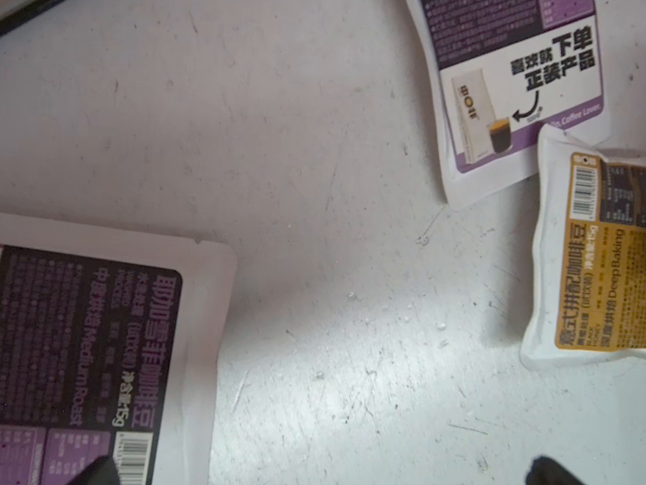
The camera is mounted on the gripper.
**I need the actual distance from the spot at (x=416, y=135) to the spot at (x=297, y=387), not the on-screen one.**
10.8 cm

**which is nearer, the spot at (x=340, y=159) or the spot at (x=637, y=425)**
the spot at (x=340, y=159)

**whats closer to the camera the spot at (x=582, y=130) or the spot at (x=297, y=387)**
the spot at (x=297, y=387)

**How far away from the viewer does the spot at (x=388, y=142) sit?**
17.1 cm

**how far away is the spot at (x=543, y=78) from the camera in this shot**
18.3 cm

